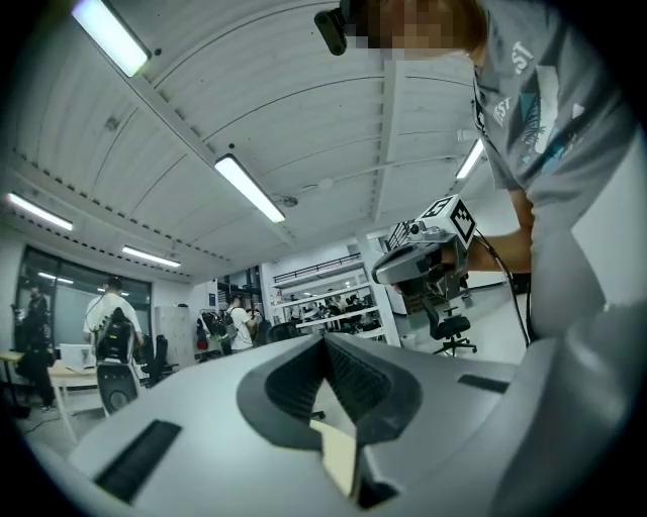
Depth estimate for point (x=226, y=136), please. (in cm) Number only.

116.7

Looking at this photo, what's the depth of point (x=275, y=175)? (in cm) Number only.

188.6

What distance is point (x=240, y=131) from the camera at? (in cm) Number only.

117.7

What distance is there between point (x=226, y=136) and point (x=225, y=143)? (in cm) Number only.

8.6

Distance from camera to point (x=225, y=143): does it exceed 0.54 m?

yes

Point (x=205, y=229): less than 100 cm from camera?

no

